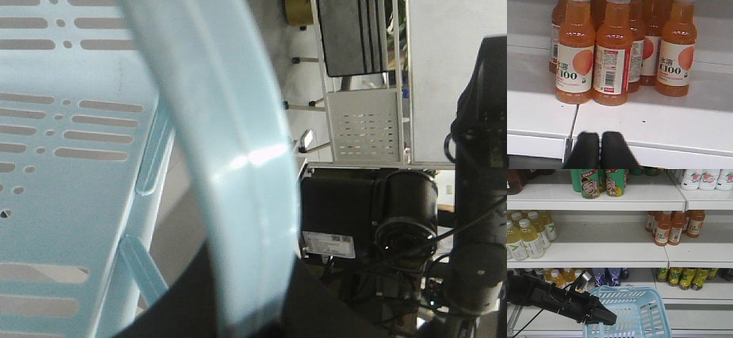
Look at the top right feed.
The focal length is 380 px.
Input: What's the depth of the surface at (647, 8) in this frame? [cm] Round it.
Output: Around 72 centimetres
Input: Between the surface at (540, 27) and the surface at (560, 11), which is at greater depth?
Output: The surface at (540, 27)
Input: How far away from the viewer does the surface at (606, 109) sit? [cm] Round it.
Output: Around 66 centimetres
